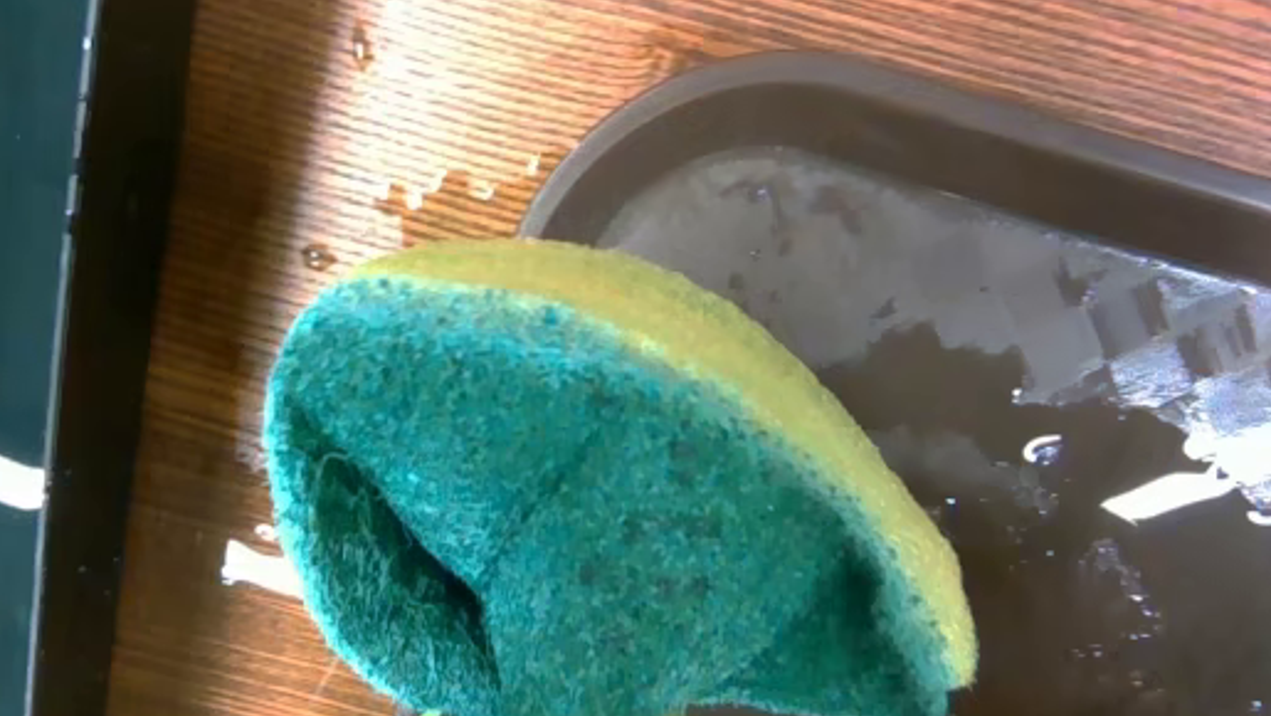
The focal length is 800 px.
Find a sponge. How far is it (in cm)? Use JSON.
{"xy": [608, 537], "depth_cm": 6.9}
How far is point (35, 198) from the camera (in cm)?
15.3
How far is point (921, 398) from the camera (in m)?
0.15
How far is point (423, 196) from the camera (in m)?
0.15
